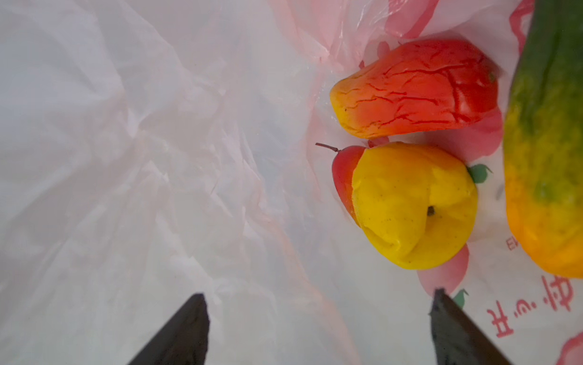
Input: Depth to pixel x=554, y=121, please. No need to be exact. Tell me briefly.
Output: Close to 9 cm.
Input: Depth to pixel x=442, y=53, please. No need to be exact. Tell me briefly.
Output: Close to 13 cm.
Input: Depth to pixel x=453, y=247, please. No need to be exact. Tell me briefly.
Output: Close to 17 cm.
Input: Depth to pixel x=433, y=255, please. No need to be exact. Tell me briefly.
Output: Close to 17 cm.
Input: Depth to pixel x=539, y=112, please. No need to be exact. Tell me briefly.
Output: Close to 9 cm.
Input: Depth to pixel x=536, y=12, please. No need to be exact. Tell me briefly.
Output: Close to 9 cm.
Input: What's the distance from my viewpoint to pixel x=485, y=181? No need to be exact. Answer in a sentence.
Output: It's roughly 17 cm from the lens.
